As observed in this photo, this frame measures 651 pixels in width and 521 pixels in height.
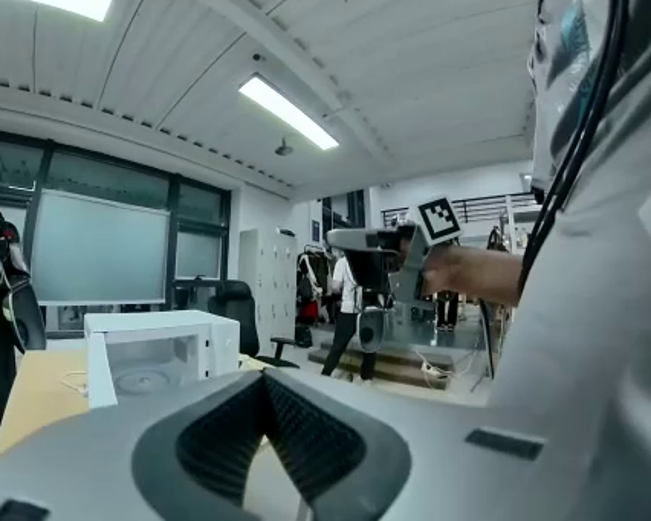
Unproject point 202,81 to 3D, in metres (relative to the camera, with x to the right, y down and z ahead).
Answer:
(-1.010, -1.633, 1.549)

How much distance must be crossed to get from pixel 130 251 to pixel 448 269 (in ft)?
10.20

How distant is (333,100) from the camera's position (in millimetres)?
1848

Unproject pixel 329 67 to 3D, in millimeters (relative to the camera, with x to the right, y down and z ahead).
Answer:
(116, -1630, 1658)

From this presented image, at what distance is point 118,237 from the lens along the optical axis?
79.77 inches

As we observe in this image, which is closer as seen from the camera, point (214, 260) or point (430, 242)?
point (430, 242)

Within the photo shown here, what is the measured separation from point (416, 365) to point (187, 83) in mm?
3908

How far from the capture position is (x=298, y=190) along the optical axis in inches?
166.85

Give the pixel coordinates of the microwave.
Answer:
[158,343]

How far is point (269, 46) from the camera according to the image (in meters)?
1.19

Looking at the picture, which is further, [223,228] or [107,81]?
[223,228]

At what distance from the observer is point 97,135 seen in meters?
1.49

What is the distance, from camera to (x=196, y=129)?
2.21 m

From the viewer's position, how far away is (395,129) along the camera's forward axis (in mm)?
2623

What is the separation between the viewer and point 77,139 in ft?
4.55

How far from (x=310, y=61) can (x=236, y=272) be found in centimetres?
276.4

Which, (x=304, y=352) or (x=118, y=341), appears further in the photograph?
(x=304, y=352)

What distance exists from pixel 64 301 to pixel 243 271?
90.81 inches
